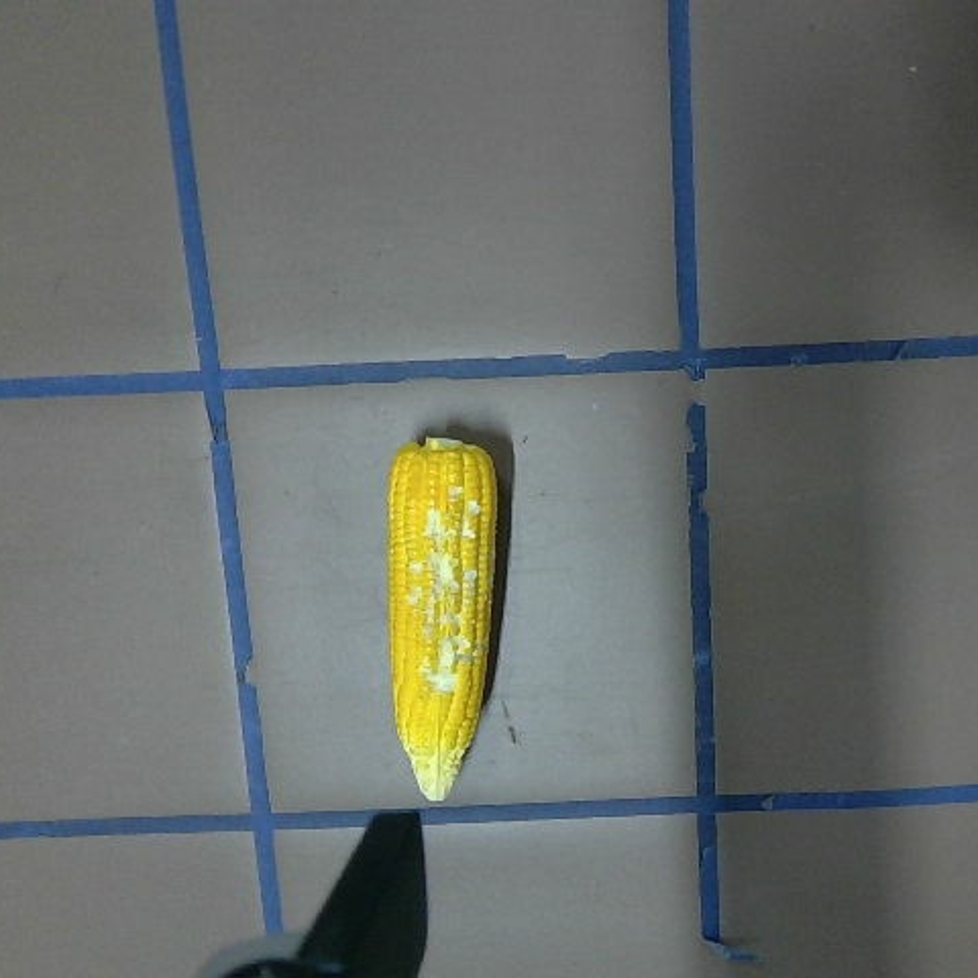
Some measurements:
TCP advance needed to reach the corn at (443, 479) (cm): 28
the corn left-right relation to gripper: left
gripper line to the corn, vertical (wrist cam) (cm; count up as positive): 3
